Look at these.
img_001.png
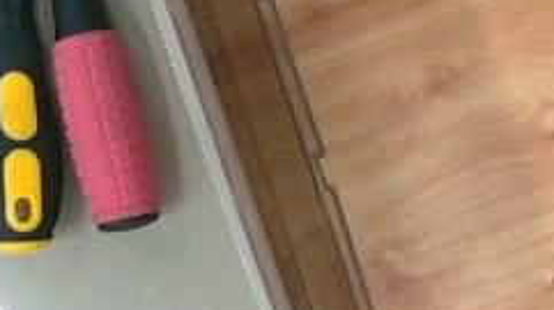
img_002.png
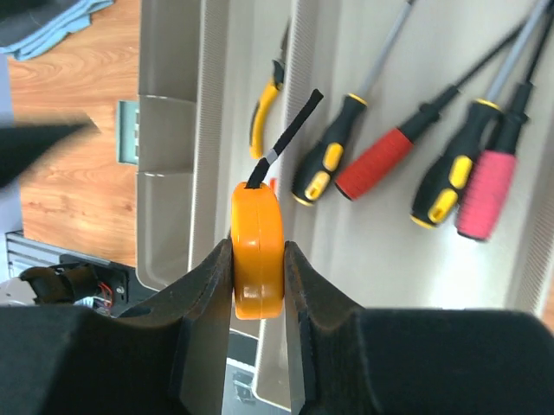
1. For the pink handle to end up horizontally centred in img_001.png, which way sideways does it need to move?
right
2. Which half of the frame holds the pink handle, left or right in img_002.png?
right
